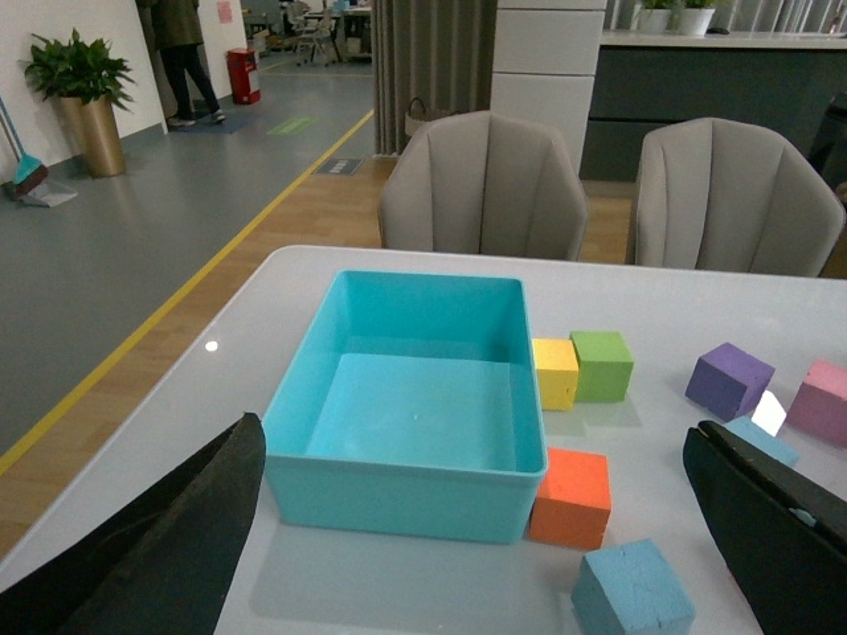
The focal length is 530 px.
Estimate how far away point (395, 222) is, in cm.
101.2
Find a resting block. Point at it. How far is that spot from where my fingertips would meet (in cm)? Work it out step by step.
Where the fingertips would meet: at (468, 436), depth: about 10.2 cm
Resting block: at (728, 384), depth: about 57.2 cm
Forward = object depth - fingertip depth = 57.2 - 10.2 = 47.0 cm
Right of the fingertips: about 32.5 cm
Down from the fingertips: about 4.3 cm
Total distance = sqrt(forward^2 + right^2 + down^2) = sqrt(47.0^2 + 32.5^2 + 4.3^2) = 57.3 cm
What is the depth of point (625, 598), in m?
0.35
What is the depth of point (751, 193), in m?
0.99
